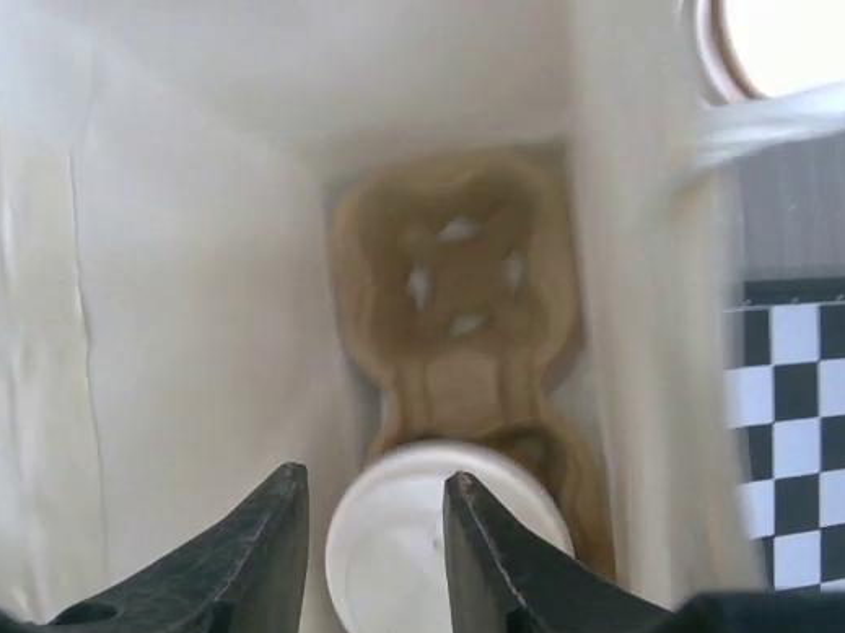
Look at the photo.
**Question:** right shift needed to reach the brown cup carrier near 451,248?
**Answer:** Yes.

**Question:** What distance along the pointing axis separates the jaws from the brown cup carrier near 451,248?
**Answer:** 15.1 cm.

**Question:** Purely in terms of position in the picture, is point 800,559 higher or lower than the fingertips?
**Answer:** Lower.

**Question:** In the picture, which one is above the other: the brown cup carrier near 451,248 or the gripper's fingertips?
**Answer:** The brown cup carrier near 451,248.

